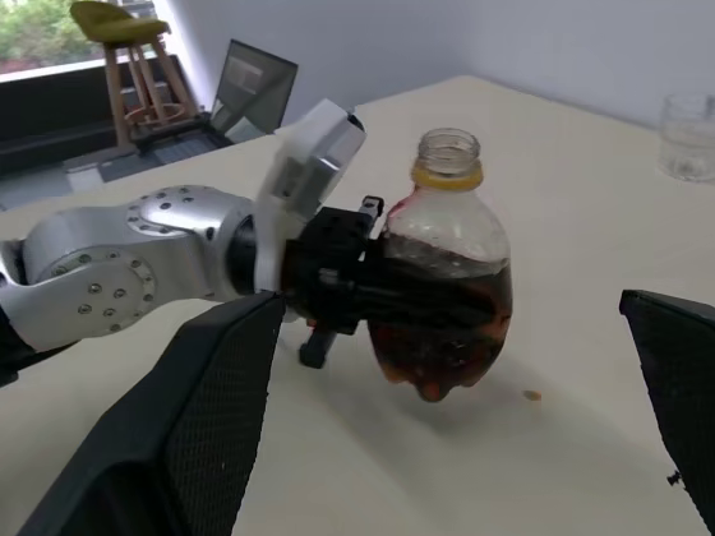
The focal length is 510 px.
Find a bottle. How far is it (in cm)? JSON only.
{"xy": [441, 231], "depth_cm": 22.8}
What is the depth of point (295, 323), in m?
0.387
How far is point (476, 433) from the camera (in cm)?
30.5
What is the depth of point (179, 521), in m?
0.060
